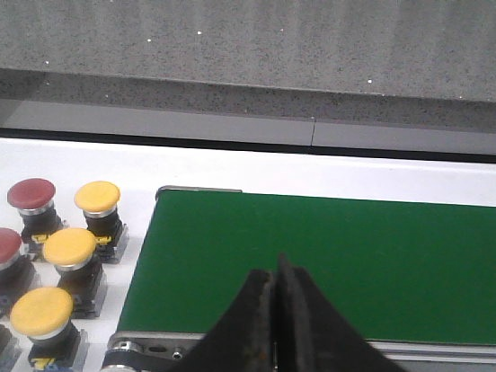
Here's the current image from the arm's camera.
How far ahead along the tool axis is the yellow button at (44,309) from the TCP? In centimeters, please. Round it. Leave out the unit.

16

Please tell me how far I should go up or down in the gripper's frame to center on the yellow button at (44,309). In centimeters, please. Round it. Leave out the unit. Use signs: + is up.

-11

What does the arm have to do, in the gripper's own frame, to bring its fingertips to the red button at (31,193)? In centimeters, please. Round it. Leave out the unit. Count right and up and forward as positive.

[-21, -6, 27]

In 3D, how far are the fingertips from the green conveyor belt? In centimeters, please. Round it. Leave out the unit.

28

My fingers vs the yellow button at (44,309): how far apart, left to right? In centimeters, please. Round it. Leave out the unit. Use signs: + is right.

-15

